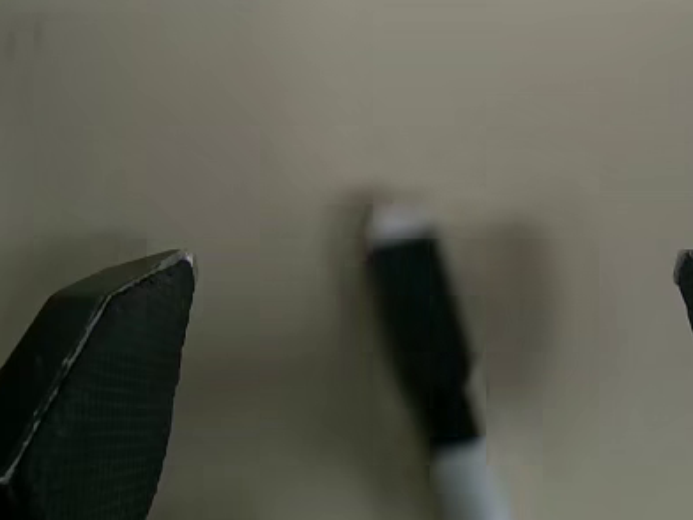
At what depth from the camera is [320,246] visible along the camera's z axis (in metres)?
0.12

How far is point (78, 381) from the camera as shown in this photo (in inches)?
2.65

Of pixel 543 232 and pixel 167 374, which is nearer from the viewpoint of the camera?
pixel 167 374

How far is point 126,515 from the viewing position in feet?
0.25

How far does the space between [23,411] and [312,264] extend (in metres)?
0.07

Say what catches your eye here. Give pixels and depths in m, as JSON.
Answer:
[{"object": "white marker", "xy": [439, 397], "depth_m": 0.114}]

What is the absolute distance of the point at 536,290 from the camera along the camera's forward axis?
124 mm

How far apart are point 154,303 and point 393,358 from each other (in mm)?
47

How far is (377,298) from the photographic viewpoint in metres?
0.12

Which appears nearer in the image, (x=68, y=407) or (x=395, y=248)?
(x=68, y=407)

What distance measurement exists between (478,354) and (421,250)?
0.02 meters

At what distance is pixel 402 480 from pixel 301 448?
0.056 ft

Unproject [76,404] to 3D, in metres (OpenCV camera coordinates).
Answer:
(-0.025, 0.013, 0.067)

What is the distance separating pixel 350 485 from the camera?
0.11m

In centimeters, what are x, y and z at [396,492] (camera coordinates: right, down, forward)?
(0.8, 3.7, 11.4)

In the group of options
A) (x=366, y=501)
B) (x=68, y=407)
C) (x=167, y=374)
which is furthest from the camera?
(x=366, y=501)

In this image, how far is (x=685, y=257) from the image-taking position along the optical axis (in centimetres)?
9.7

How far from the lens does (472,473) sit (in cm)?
11.5
